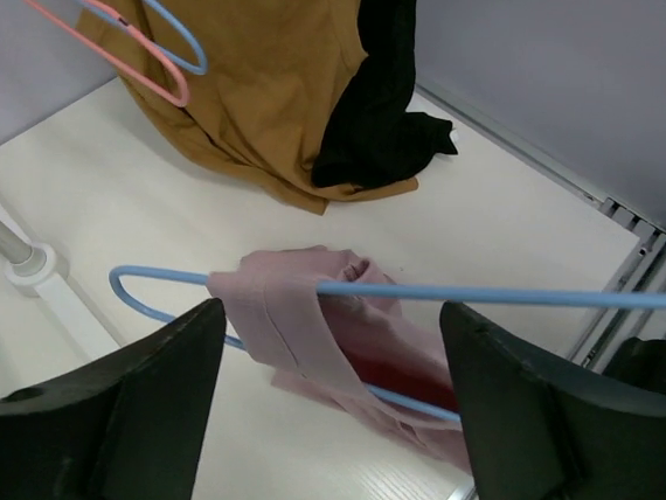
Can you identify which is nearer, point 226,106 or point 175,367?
point 175,367

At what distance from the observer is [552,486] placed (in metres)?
0.076

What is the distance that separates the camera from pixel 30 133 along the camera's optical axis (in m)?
0.637

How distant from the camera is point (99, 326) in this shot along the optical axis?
18.94 inches

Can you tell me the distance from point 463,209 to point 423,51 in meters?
0.297

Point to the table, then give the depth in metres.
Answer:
[144,194], 0.589 metres

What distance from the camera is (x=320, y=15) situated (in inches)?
17.18

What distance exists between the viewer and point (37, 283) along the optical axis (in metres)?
0.501

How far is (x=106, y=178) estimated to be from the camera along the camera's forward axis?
60.1 centimetres

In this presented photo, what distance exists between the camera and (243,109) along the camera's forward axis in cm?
56.1

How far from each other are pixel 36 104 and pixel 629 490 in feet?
2.513

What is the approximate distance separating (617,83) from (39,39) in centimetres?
72.1

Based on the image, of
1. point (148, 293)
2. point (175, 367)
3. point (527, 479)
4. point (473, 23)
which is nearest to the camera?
point (527, 479)

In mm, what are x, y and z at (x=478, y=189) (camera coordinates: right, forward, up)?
(190, 593, 79)

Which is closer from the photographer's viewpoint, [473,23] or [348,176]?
[348,176]

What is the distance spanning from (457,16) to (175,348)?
26.20 inches

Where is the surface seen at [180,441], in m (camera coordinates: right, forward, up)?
(-0.037, 0.109, -0.046)

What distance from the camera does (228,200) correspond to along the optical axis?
584mm
